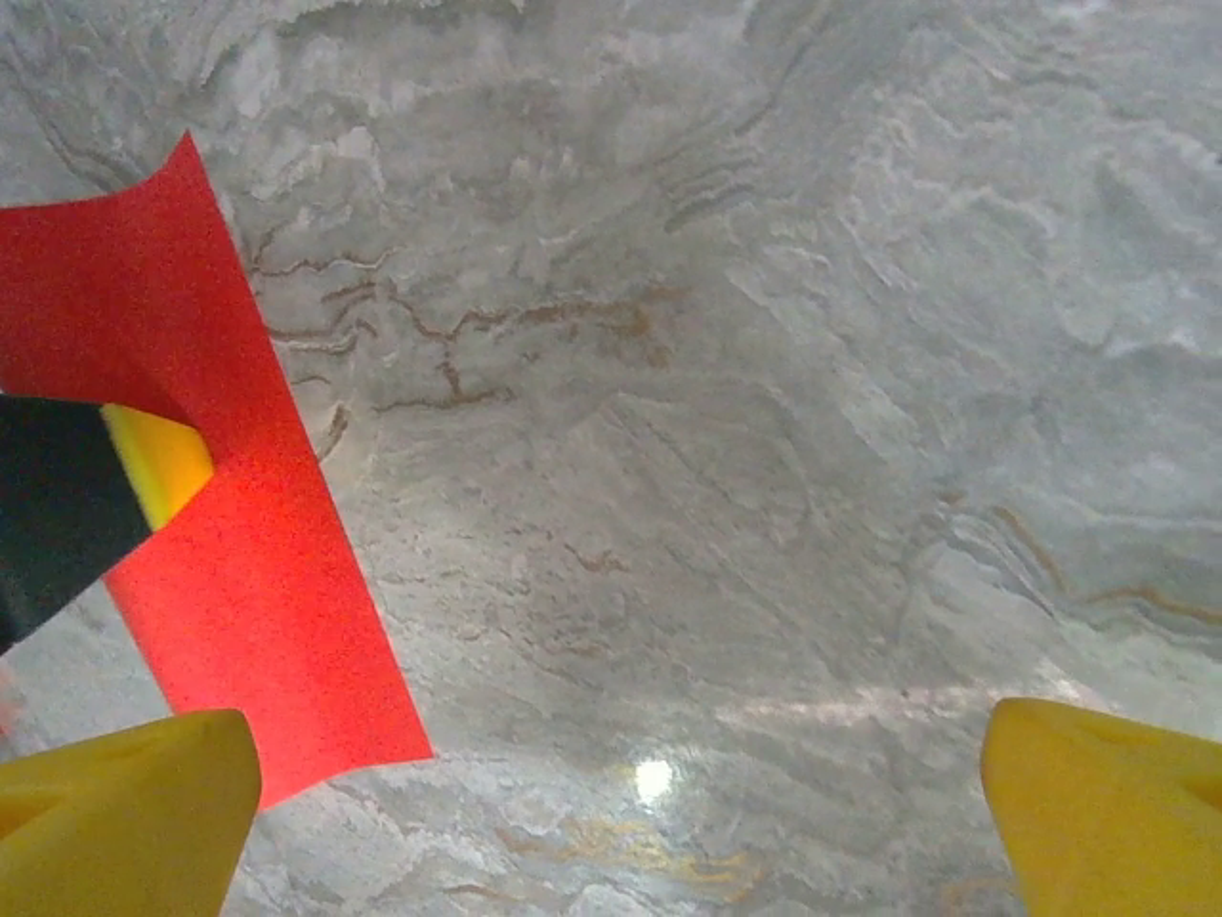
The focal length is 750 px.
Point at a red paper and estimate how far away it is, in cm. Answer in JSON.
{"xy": [243, 602], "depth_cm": 24.3}
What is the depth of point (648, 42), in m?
0.123
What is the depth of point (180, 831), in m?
0.080
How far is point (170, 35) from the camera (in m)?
0.205
